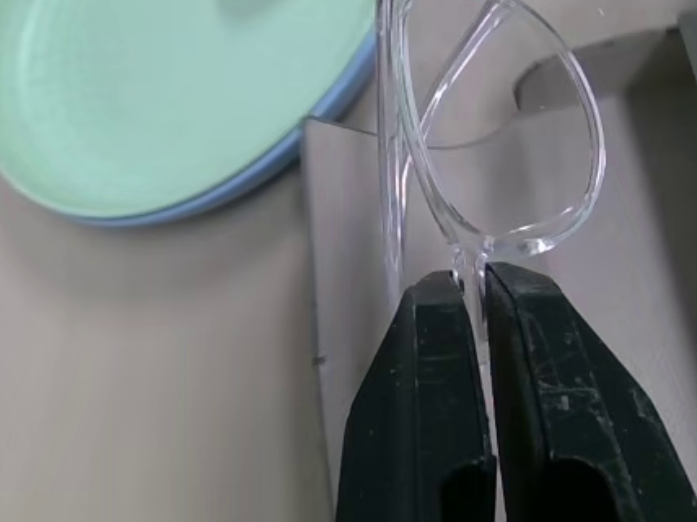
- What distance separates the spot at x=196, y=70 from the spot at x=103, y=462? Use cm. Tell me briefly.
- The estimated distance from the spot at x=103, y=462 to the spot at x=196, y=70 is 13.9 cm.
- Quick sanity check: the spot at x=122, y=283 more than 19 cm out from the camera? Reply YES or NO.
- YES
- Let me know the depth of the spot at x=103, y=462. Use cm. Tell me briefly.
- Relative to the camera, the spot at x=103, y=462 sits at a depth of 22.1 cm.
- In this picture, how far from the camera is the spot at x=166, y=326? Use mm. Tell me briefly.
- The distance between the lens and the spot at x=166, y=326 is 221 mm.
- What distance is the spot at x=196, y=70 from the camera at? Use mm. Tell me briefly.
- The range from the camera to the spot at x=196, y=70 is 235 mm.
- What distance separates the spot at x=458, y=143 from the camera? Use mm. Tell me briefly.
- The distance between the lens and the spot at x=458, y=143 is 186 mm.
